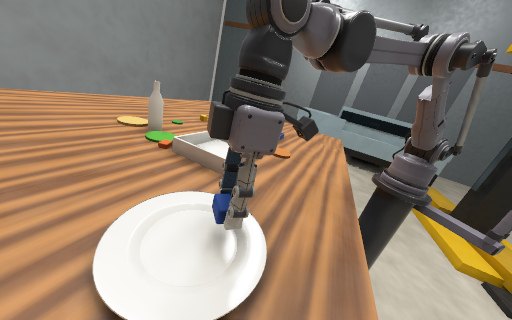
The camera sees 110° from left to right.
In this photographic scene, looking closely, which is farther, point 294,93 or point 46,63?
point 294,93

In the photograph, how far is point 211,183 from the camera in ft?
1.334

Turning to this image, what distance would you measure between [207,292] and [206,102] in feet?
5.022

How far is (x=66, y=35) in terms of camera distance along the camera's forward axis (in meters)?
3.463

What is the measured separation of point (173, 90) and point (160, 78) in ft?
2.014

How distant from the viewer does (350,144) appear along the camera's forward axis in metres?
3.872

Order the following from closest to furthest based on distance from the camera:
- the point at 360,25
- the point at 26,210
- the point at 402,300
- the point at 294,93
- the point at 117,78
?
the point at 360,25, the point at 26,210, the point at 402,300, the point at 117,78, the point at 294,93

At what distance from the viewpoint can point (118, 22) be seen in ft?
13.470

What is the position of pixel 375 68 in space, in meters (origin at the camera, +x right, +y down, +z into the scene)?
(3.567, -2.731, 5.360)

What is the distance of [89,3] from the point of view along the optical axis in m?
3.584

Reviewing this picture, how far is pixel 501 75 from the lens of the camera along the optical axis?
4.456 metres

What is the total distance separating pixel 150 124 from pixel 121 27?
17.785 feet

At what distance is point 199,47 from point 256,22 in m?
7.643

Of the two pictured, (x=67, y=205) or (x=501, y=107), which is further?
(x=501, y=107)

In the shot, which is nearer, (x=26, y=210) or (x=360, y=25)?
(x=360, y=25)

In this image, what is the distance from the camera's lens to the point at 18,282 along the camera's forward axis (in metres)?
0.170

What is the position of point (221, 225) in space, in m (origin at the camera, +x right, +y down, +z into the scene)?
(-0.056, 0.106, 0.292)

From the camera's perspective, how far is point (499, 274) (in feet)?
5.293

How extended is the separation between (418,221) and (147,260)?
3.247 meters

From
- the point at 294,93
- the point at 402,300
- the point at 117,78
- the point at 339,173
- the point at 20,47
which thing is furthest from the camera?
the point at 294,93

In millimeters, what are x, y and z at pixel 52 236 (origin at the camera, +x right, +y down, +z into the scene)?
(-244, 92, 215)

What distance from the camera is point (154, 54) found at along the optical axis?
16.717 feet

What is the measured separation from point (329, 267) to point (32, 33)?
541.2cm
